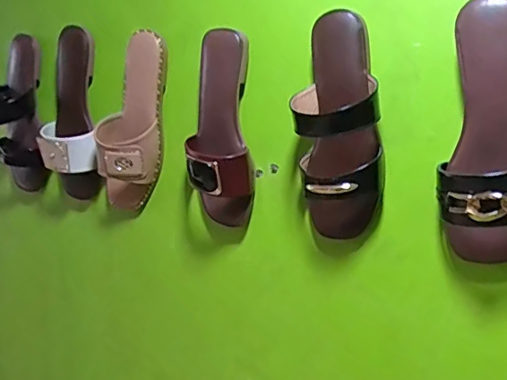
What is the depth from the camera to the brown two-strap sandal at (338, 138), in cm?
52.5
